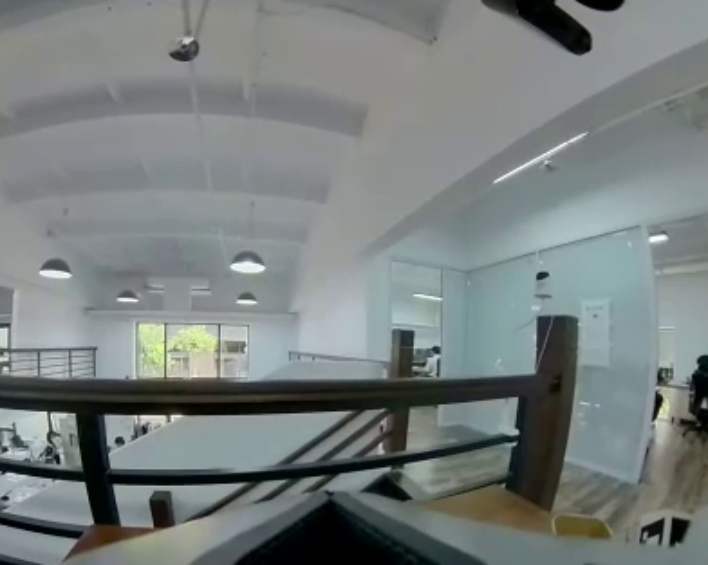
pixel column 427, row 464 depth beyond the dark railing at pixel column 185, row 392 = 2.0 m
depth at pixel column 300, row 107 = 3.1 m
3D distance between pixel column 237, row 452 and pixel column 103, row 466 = 1.7 m
